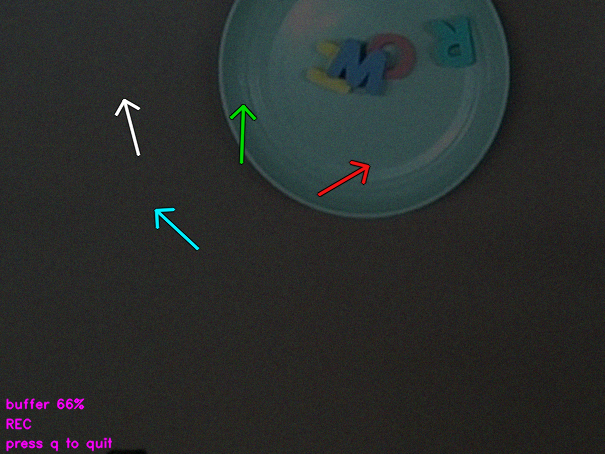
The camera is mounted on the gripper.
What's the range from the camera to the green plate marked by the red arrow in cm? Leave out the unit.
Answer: 55.9
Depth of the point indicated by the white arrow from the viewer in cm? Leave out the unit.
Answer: 58.0
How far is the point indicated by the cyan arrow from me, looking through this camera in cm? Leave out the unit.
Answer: 59.8
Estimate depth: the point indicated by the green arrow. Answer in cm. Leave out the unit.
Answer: 55.1
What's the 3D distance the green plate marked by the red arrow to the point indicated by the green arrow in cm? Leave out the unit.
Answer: 9.6
